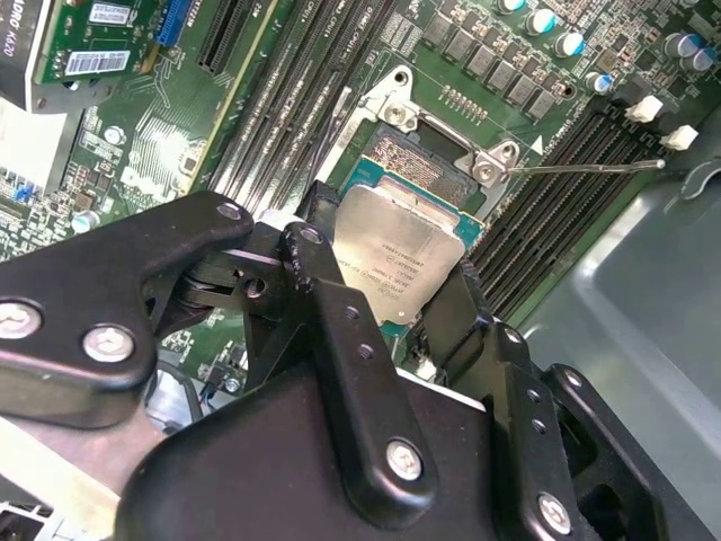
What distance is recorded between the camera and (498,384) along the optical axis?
0.099m

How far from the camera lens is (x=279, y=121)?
18.8cm

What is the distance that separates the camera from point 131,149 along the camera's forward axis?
0.196 m

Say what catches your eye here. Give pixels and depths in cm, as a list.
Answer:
- thin latch lever (587, 169): 19.5 cm
- cpu (399, 262): 14.6 cm

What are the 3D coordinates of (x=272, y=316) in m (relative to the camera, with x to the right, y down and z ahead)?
(-0.021, 0.012, 0.110)

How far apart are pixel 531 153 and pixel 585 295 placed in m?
0.070

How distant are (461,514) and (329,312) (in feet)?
0.131

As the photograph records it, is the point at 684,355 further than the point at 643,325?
No

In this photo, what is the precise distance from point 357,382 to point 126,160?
17.6cm

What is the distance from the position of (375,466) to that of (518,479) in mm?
28

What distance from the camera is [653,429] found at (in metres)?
0.147

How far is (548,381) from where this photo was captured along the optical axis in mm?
115

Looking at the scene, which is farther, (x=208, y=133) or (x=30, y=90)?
(x=208, y=133)

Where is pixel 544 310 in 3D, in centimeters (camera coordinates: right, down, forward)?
(9.4, 2.2, 22.5)

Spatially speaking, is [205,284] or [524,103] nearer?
[205,284]

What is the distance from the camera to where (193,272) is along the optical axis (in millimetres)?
99

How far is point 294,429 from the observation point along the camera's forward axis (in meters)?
0.067

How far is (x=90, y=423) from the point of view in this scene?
59 millimetres
